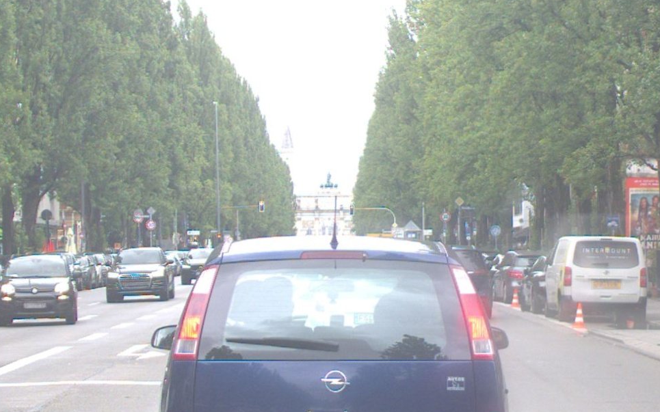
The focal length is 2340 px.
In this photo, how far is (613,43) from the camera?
62.8 m

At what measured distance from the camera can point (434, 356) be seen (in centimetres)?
998

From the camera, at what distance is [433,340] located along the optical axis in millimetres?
10135

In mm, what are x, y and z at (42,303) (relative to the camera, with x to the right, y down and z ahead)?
(-5935, 1997, 48440)

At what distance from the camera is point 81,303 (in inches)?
1922

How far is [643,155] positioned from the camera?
239 feet

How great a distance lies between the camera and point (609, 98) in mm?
75422

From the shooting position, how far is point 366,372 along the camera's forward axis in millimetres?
9936

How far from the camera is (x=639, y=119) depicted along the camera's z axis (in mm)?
68763

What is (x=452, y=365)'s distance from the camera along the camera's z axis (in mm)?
10056

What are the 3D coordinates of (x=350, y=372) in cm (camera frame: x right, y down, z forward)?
(9, 71, 1000)

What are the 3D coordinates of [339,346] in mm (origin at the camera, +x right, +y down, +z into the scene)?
(42, 622, 10477)
